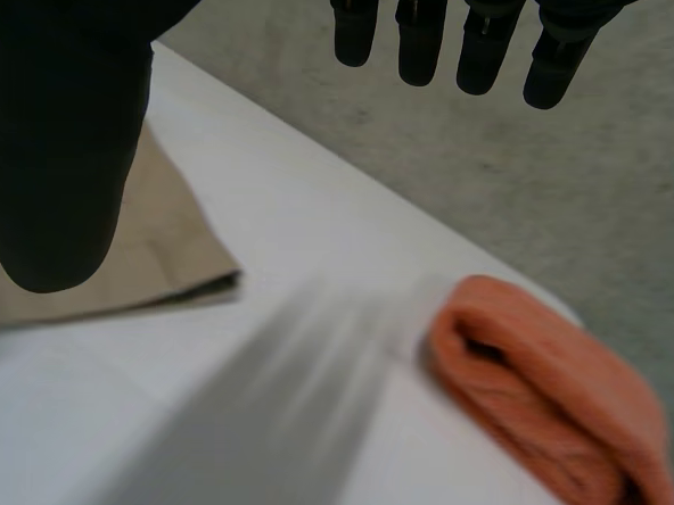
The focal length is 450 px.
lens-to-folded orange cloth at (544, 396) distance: 11.9 in
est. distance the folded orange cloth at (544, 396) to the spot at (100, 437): 10.5 in
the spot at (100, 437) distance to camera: 7.9 in
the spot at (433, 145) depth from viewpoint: 26.4 in
